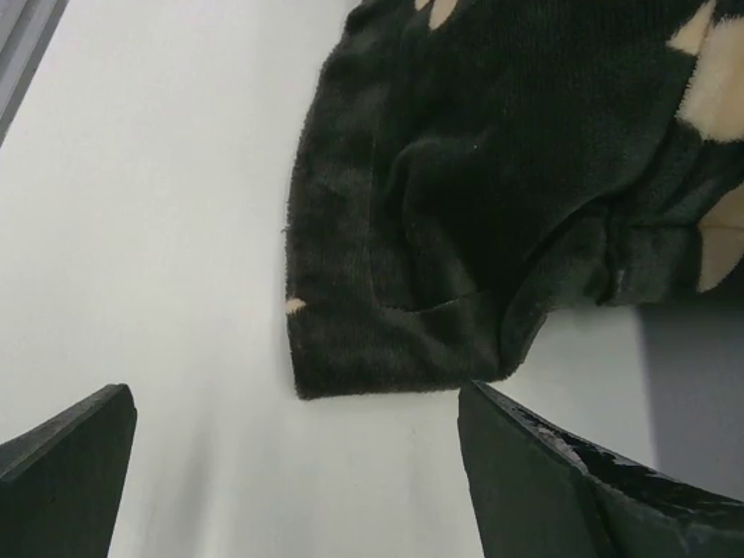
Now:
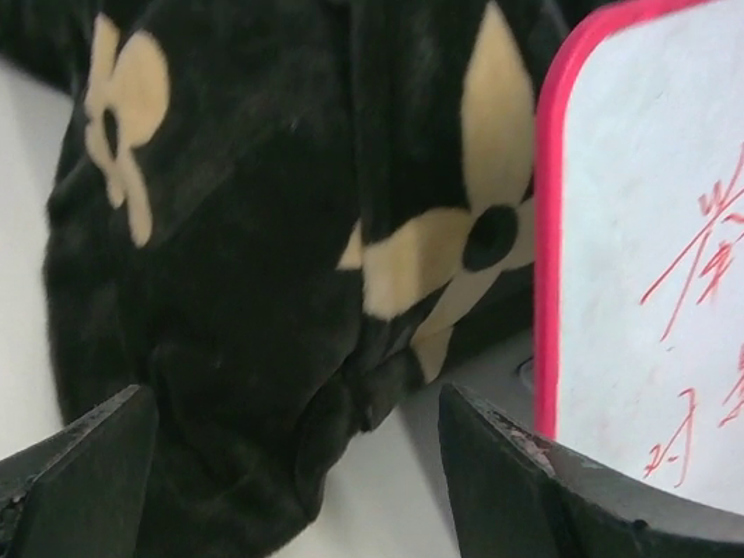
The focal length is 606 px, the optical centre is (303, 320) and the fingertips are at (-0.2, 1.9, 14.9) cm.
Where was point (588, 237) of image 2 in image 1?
out of view
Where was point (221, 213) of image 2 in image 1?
out of view
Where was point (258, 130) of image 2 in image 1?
out of view
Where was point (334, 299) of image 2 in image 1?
[646, 85]
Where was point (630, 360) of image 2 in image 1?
out of view
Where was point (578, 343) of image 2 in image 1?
out of view
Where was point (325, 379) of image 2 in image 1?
[588, 198]
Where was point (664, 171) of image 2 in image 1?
out of view
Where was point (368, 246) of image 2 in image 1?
[719, 22]
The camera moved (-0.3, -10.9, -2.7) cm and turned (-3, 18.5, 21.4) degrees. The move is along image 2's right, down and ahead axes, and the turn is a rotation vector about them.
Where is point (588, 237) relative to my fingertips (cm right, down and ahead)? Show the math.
Match in image 1: out of view, so can't triangulate
Depth: about 17.4 cm
Right of the camera = (x - centre x) * depth / focal length = (588 - 303) * 17.4 / 606 = 8.2 cm
Down from the camera = (y - centre y) * depth / focal length = (237 - 320) * 17.4 / 606 = -2.4 cm
From the fingertips = (right, down, depth) - fingertips = (8.2, -2.4, 17.4) - (-0.2, 1.9, 14.9) = (8.4, -4.3, 2.5) cm
Between the fingers? no
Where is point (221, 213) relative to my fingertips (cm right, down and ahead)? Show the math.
Match in image 1: out of view, so can't triangulate
Depth: about 25.0 cm
Right of the camera = (x - centre x) * depth / focal length = (221 - 303) * 25.0 / 606 = -3.4 cm
Down from the camera = (y - centre y) * depth / focal length = (213 - 320) * 25.0 / 606 = -4.4 cm
From the fingertips = (right, down, depth) - fingertips = (-3.4, -4.4, 25.0) - (-0.2, 1.9, 14.9) = (-3.2, -6.3, 10.1) cm
Between the fingers? no
